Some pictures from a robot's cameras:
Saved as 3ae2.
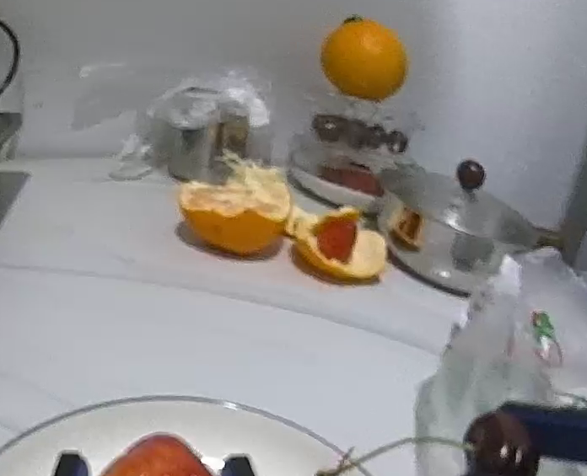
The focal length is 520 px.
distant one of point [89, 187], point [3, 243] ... Point [89, 187].
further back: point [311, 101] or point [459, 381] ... Point [311, 101].
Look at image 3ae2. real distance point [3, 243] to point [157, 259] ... 129mm.
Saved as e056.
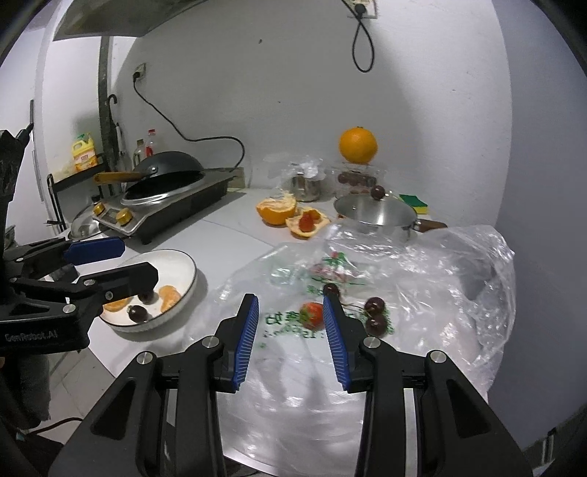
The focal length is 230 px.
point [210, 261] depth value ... 389mm.
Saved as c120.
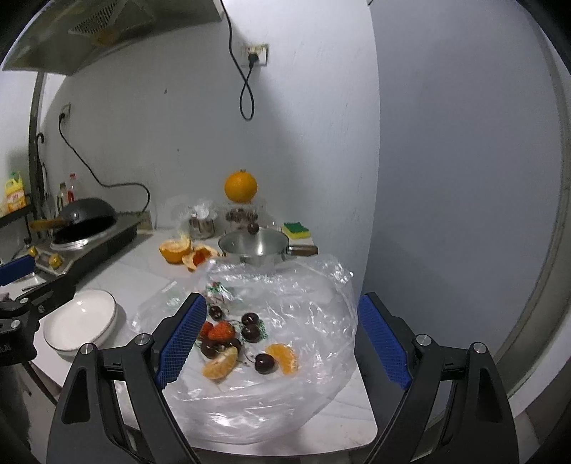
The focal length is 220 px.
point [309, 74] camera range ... 606mm.
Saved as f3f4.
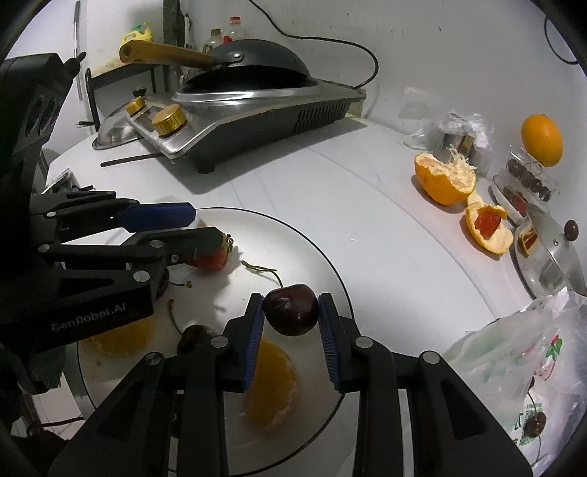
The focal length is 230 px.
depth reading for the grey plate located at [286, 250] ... 159mm.
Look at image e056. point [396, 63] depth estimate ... 442mm.
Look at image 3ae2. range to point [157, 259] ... 395mm.
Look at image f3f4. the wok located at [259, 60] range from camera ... 321mm.
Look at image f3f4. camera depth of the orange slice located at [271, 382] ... 99mm.
